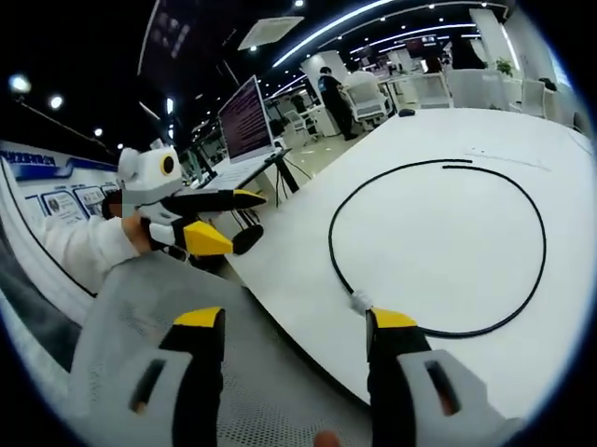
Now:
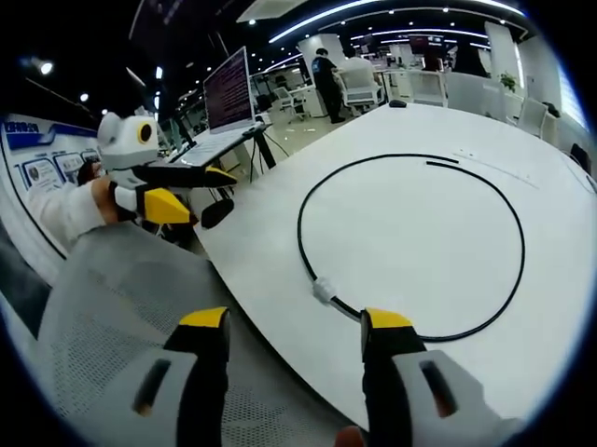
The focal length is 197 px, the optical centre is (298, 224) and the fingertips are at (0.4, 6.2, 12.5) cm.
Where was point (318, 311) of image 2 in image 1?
[356, 322]
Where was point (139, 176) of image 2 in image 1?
[170, 209]
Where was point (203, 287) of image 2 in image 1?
[242, 312]
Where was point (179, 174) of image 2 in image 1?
[208, 201]
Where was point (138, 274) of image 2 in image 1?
[173, 300]
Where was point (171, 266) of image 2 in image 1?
[203, 293]
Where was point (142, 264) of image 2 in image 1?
[174, 292]
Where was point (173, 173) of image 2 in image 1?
[201, 200]
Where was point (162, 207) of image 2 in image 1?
[203, 240]
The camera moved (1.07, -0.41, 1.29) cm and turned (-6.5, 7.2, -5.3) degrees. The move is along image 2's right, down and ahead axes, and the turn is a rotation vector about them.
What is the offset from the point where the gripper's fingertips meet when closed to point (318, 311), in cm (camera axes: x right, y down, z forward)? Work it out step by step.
Match in image 1: (356, 322)
Lens distortion: too large to triangulate
Depth by eye: about 22.7 cm
Right of the camera: about 2.5 cm
Down from the camera: about 10.8 cm
From the fingertips = (right, down, depth) - fingertips = (2.5, 10.8, 22.7) - (0.4, 6.2, 12.5) = (2.1, 4.6, 10.2) cm
Between the fingers? no
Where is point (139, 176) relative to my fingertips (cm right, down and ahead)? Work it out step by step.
Match in image 1: (170, 209)
Lens distortion: too large to triangulate
Depth by eye: about 18.6 cm
Right of the camera: about -20.4 cm
Down from the camera: about -6.2 cm
From the fingertips = (right, down, depth) - fingertips = (-20.4, -6.2, 18.6) - (0.4, 6.2, 12.5) = (-20.8, -12.4, 6.1) cm
Between the fingers? no
